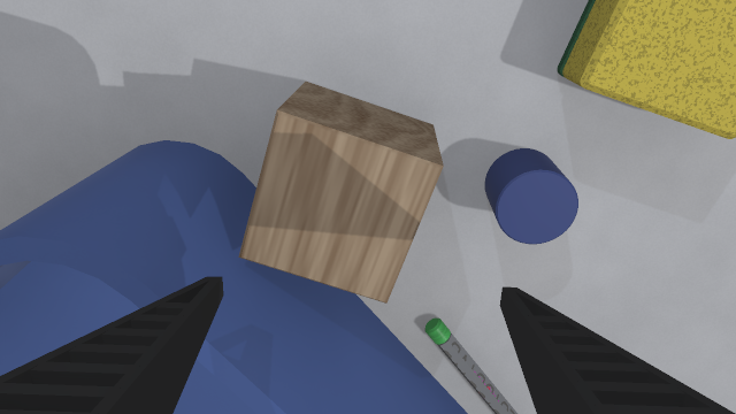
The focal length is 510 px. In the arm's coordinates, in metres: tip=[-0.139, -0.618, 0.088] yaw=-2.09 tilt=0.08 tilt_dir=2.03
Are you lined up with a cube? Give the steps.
Cube: at (342, 191)
Going straight down, the gripper lands at: (368, 238)
Gap right in the picture ≈ -0.009 m
Gap up in the picture ≈ 0.016 m
Picture right, in the arm's axes = (cos(yaw), sin(yaw)) = (cos(-2.09), sin(-2.09)) = (-0.496, -0.868)
Picture up, in the arm's axes = (-sin(yaw), cos(yaw)) = (0.868, -0.496)
Move = gap right × picture right + gap up × picture up = -0.009 × (-0.496, -0.868) + 0.016 × (0.868, -0.496) = (0.018, 0.000) m
Goal = tip + move = (-0.139, -0.618) + (0.018, 0.000) = (-0.121, -0.618) m
Distance to move = √(0.018² + 0.000²) = 0.018 m
Lined up (within 0.02 m)? 0.018 < 0.02, so yes
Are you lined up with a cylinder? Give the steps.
Cylinder: at (530, 197)
Going straight down, the gripper lands at: (368, 238)
Gap right in the picture ≈ 0.055 m
Gap up in the picture ≈ 0.007 m
Picture right, in the arm's axes = (cos(yaw), sin(yaw)) = (cos(-2.09), sin(-2.09)) = (-0.496, -0.868)
Picture up, in the arm's axes = (-sin(yaw), cos(yaw)) = (0.868, -0.496)
Move = gap right × picture right + gap up × picture up = 0.055 × (-0.496, -0.868) + 0.007 × (0.868, -0.496) = (-0.021, -0.051) m
Goal = tip + move = (-0.139, -0.618) + (-0.021, -0.051) = (-0.160, -0.669) m
Distance to move = √((-0.021)² + (-0.051)²) = 0.055 m
Lined up (within 0.02 m)? 0.055 ≥ 0.02, so no
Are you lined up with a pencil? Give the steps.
Pencil: at (467, 367)
Going straight down, the gripper lands at: (368, 238)
Gap right in the picture ≈ 0.046 m
Gap up in the picture ≈ -0.084 m
Picture right, in the arm's axes = (cos(yaw), sin(yaw)) = (cos(-2.09), sin(-2.09)) = (-0.496, -0.868)
Picture up, in the arm's axes = (-sin(yaw), cos(yaw)) = (0.868, -0.496)
Move = gap right × picture right + gap up × picture up = 0.046 × (-0.496, -0.868) + (-0.084) × (0.868, -0.496) = (-0.096, 0.002) m
Goal = tip + move = (-0.139, -0.618) + (-0.096, 0.002) = (-0.235, -0.616) m
Distance to move = √((-0.096)² + 0.002²) = 0.096 m
Lined up (within 0.02 m)? 0.096 ≥ 0.02, so no
